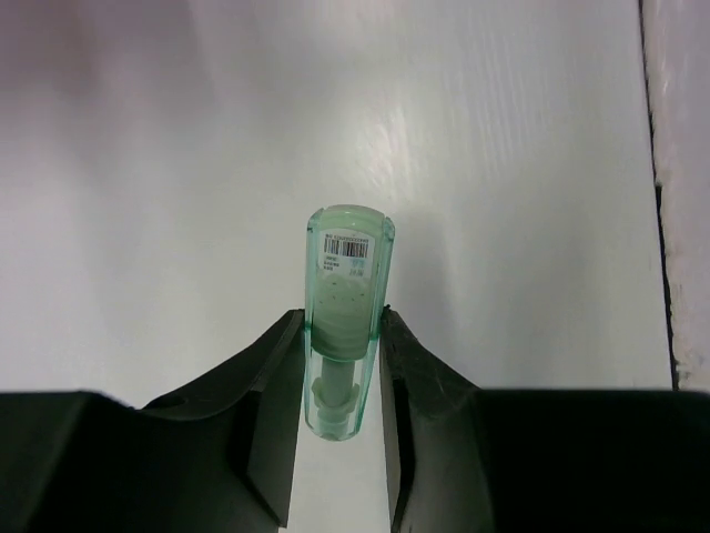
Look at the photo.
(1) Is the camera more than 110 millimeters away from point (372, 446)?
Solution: yes
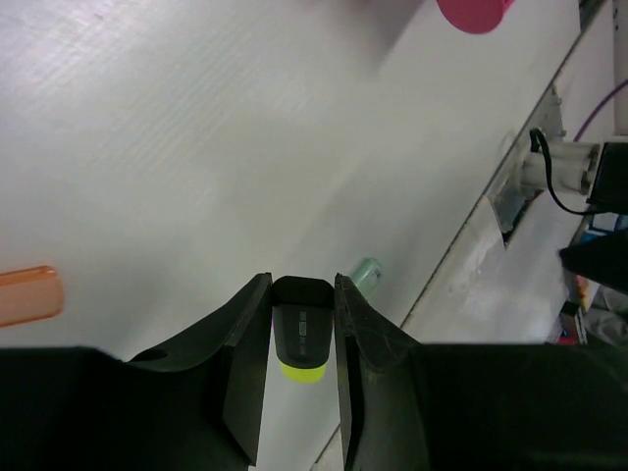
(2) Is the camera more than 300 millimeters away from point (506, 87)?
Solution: yes
